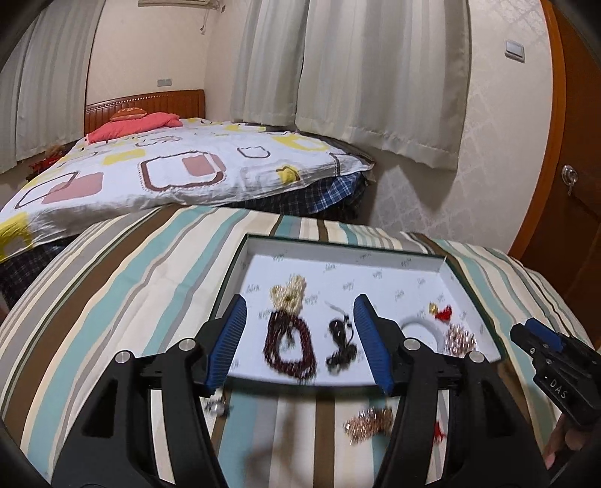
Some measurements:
Please tell me the depth of the surface at x=430, y=192 as seen from the camera. In mm, please. Number only.
Answer:
830
Please tell me the depth of the surface at x=235, y=312 as seen from the camera. In mm, please. Number only.
Answer:
100
Please tell me the depth of the surface at x=471, y=212 as seen from the camera. In mm, please. Number only.
Answer:
722
